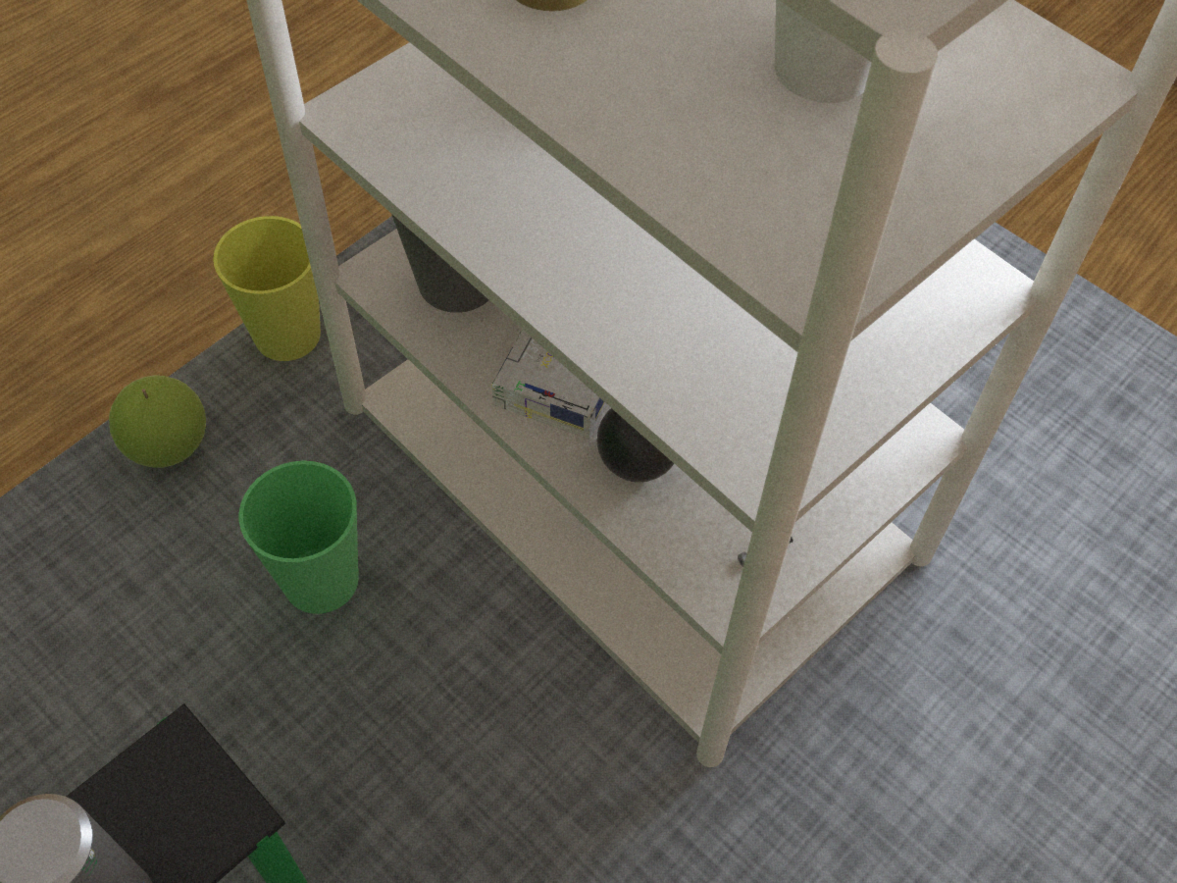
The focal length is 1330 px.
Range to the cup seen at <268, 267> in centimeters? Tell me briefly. 115.5 cm, roughly.
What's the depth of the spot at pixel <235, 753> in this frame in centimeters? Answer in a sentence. It's about 97.9 cm away.
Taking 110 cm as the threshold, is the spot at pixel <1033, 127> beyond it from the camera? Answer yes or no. no
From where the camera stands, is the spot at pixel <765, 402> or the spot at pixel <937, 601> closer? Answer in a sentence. The nearer one is the spot at pixel <765, 402>.
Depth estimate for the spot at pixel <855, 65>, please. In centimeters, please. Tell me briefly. Around 62.4 cm.
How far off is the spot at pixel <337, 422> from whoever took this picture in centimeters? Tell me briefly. 113.7 cm or so.
